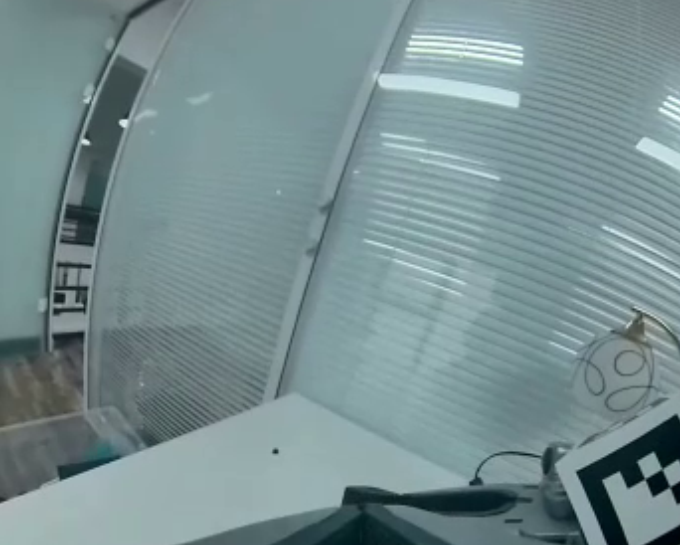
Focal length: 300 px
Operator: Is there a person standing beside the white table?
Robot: No, nobody can be seen beside the white table.
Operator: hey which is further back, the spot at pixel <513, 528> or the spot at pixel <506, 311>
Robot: the spot at pixel <506, 311>
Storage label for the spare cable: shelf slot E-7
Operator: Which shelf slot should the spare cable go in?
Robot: The spare cable should go in shelf slot E-7.
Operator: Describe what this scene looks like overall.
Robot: The view is tilted and shows a white tabletop in front of large glass panels with horizontal stripes that reflect bright lights. A lamp with a swirl-patterned shade and a black-and-white square marker are on the right, with dark grey equipment along the bottom edge. On the left, a narrow opening shows part of another area, with a wood-look floor below it.
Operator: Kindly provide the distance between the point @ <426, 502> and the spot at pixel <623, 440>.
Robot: 13.7 cm
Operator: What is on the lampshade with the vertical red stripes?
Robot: The lampshade has no red stripes; it is pale with dark curling lines.
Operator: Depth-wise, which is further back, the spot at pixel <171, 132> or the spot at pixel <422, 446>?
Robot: the spot at pixel <171, 132>
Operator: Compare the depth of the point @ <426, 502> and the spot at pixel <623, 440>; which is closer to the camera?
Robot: the spot at pixel <623, 440>
